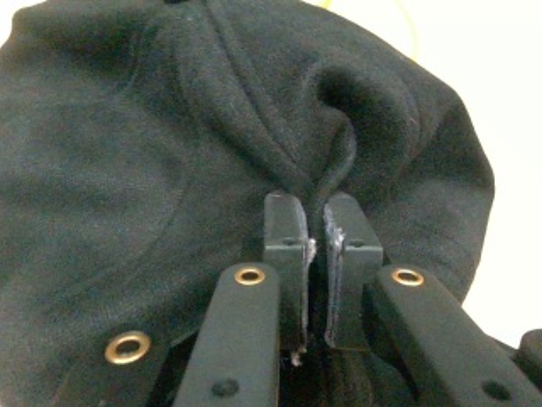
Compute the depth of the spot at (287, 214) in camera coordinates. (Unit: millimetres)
96 millimetres
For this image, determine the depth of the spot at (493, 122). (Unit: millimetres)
277 millimetres
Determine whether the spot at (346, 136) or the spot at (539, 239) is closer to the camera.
the spot at (346, 136)
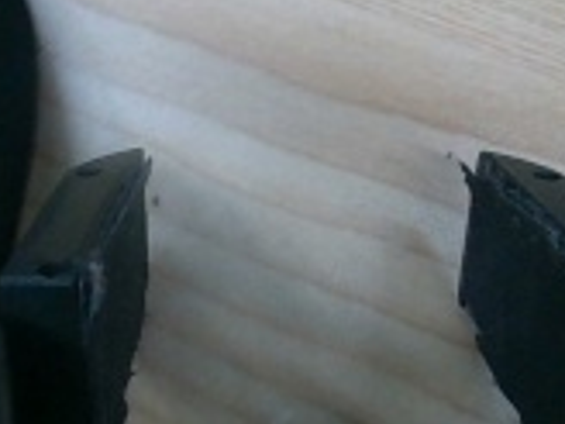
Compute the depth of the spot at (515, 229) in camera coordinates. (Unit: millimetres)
85 millimetres
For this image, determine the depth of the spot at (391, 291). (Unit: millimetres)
115 millimetres
